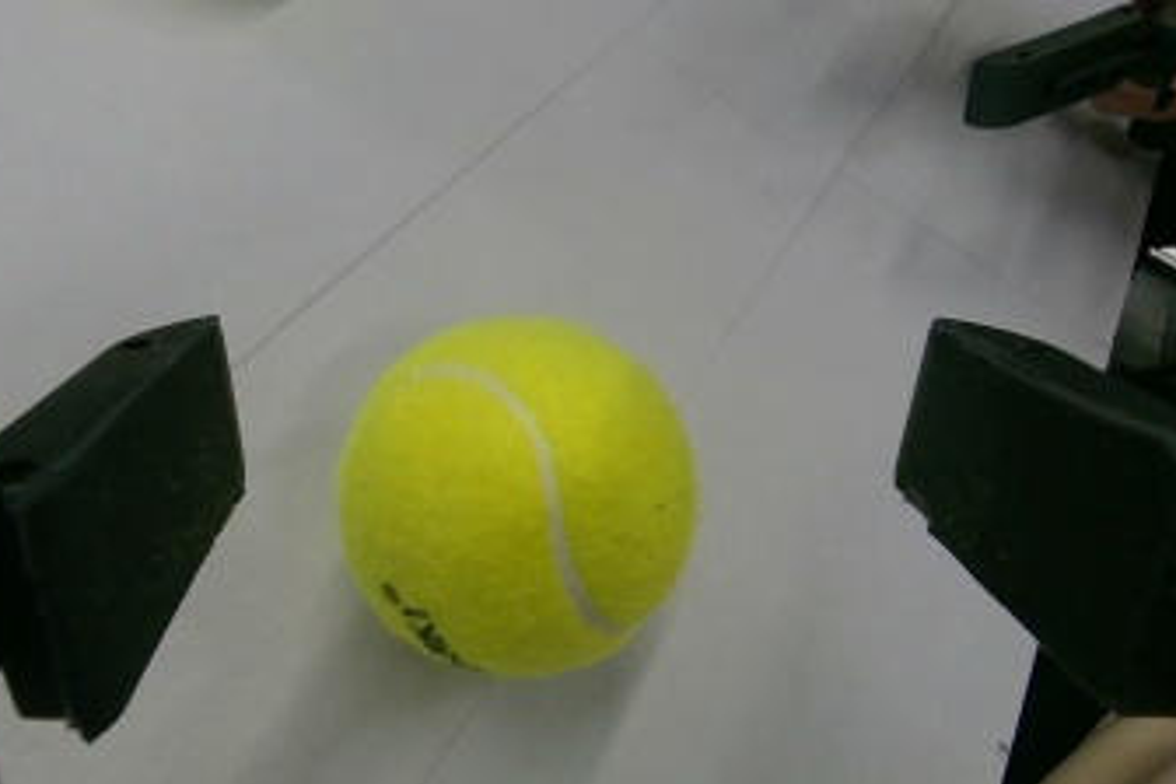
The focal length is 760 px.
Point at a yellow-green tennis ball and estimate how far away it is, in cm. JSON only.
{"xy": [519, 477], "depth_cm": 11.4}
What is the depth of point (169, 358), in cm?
8.2
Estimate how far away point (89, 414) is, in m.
0.07
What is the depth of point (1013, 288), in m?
0.26
